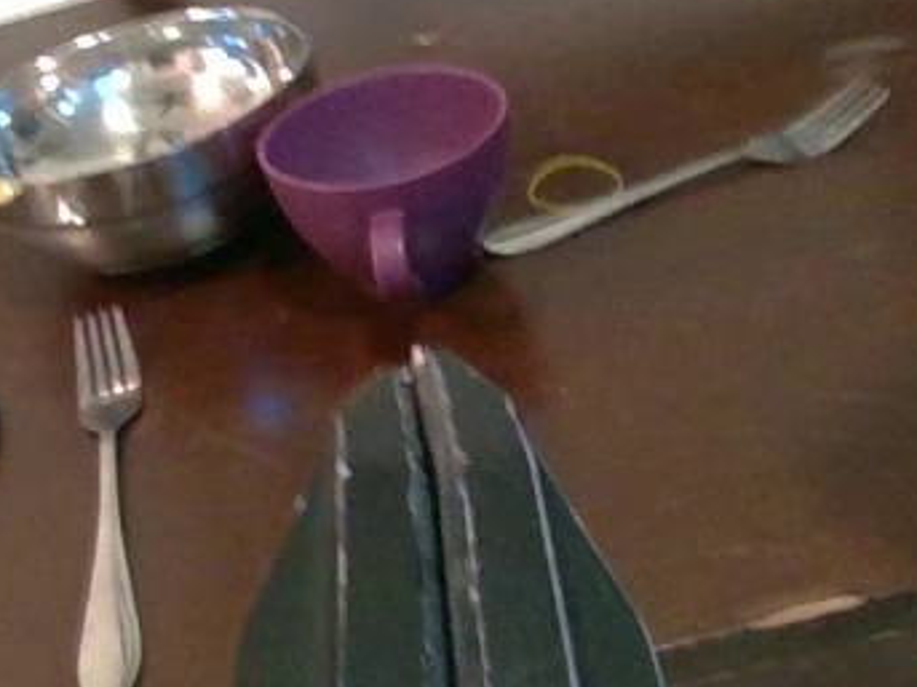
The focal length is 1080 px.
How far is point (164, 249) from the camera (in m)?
0.44
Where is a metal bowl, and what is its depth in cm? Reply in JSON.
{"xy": [60, 137], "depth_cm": 47.6}
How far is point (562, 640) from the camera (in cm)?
7.1
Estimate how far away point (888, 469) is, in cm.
29.6
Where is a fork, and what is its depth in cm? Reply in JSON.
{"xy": [843, 110], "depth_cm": 44.7}
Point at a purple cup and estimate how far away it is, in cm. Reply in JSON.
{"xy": [340, 151], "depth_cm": 43.2}
